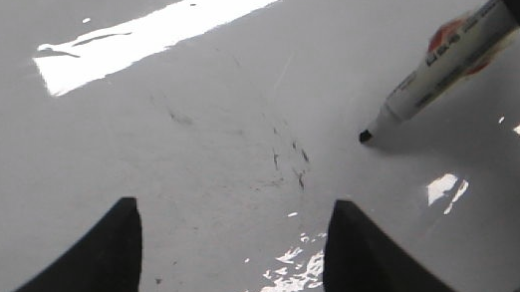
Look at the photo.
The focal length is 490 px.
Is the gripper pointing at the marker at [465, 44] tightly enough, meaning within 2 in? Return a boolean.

False

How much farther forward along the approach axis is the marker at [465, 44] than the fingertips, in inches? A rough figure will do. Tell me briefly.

The marker at [465, 44]: 4 in.

